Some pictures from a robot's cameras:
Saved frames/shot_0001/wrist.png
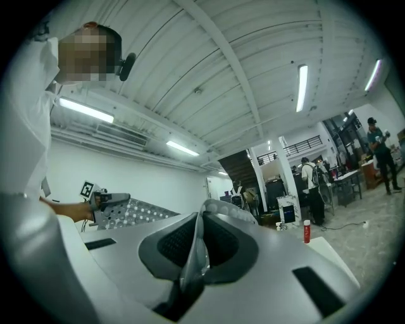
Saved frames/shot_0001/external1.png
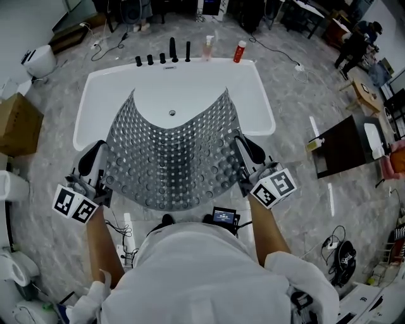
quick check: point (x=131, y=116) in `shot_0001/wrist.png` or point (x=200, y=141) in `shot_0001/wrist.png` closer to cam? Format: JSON {"answer": "point (x=131, y=116) in `shot_0001/wrist.png`"}
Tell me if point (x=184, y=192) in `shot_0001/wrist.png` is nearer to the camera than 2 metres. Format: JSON {"answer": false}
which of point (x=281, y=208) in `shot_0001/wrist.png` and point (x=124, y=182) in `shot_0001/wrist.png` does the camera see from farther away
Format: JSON {"answer": "point (x=124, y=182) in `shot_0001/wrist.png`"}
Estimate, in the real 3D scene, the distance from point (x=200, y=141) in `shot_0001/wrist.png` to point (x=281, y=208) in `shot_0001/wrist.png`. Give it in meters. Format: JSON {"answer_m": 2.84}
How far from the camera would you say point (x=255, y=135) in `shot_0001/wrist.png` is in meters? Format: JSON {"answer_m": 2.97}
